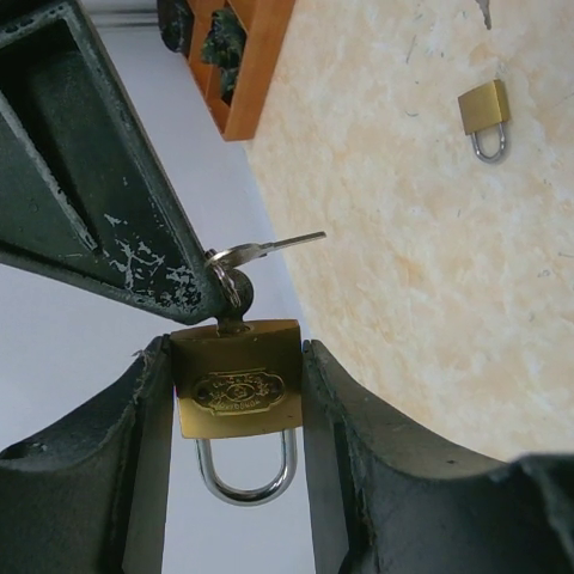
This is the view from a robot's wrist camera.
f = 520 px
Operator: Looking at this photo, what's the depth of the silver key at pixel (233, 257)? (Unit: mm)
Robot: Approximately 141 millimeters
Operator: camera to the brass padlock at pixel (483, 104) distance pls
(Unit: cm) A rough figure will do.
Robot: Approximately 39 centimeters
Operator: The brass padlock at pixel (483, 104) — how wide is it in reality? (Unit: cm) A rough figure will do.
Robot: Approximately 3 centimeters
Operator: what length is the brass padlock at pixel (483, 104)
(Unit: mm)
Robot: Approximately 58 millimeters
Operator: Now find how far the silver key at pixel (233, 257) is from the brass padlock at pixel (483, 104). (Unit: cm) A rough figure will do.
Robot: Approximately 33 centimeters
